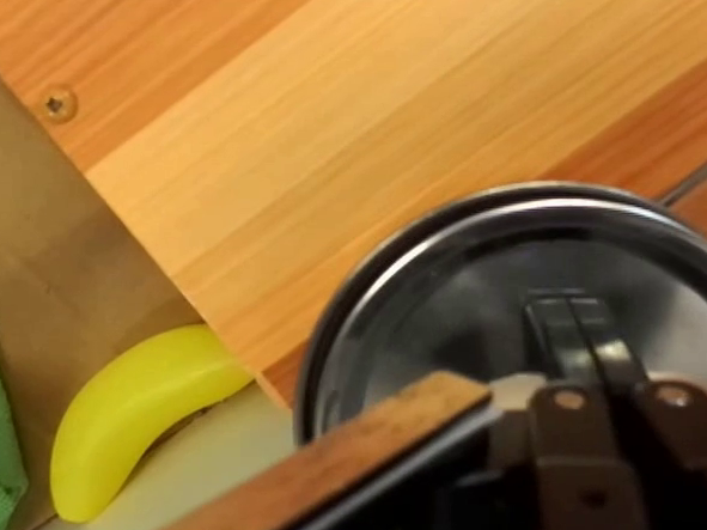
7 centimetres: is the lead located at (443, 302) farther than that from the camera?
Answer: yes
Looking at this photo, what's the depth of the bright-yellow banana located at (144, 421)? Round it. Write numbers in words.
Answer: thirty centimetres
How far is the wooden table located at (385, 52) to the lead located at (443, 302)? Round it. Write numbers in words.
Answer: six centimetres
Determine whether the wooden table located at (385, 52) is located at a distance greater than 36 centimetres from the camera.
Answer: no
